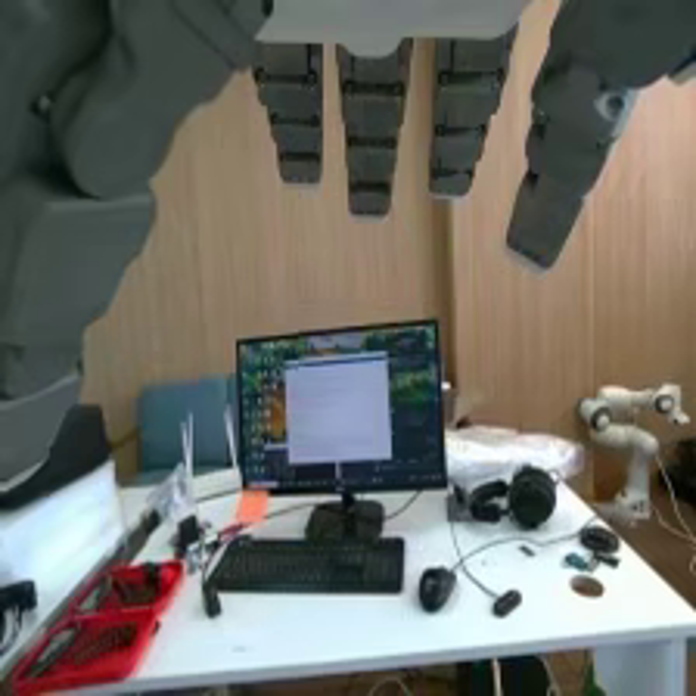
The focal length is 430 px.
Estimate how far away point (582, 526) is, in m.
1.01
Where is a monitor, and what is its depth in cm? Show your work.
Pixel: (346, 411)
Edge pixels: (242, 429), (443, 420)
Span in pixels = sqrt((443 - 242)^2 + (429 - 420)^2) = 201 px
Actual span ≈ 52.9 cm
Depth = focal length * actual span / span in pixels = 430 * 52.9 / 201 = 113.2 cm
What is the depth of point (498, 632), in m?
0.76
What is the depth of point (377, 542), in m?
1.02
